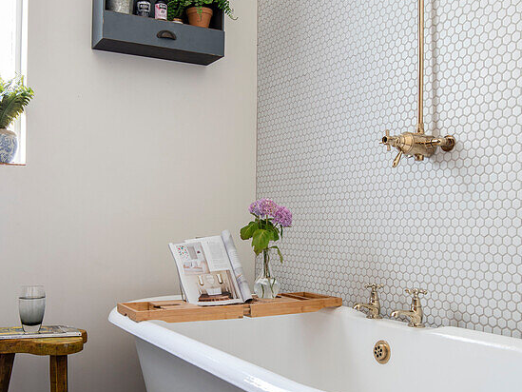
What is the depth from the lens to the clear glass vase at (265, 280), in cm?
238.3
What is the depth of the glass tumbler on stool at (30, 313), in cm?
216.6
